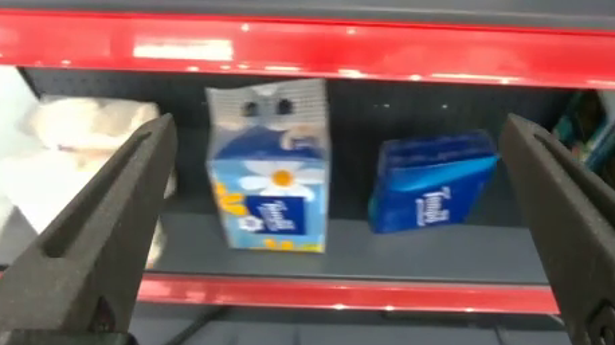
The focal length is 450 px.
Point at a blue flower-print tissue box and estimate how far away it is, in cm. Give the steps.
Pixel: (269, 153)
Opposite edges: (208, 167), (328, 165)
Apparent size = sqrt((328 - 208)^2 + (167 - 165)^2) = 120 px
Physical size ≈ 13.5 cm
Depth = focal length * physical size / apparent size = 450 * 13.5 / 120 = 50.6 cm
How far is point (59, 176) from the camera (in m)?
0.540
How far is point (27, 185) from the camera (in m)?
0.535
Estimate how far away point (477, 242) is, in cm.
64.8
